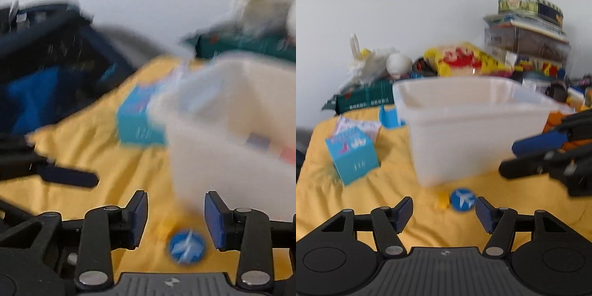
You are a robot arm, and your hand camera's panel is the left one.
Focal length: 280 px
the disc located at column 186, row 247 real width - 1.5 inches
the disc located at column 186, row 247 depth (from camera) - 10.6 inches
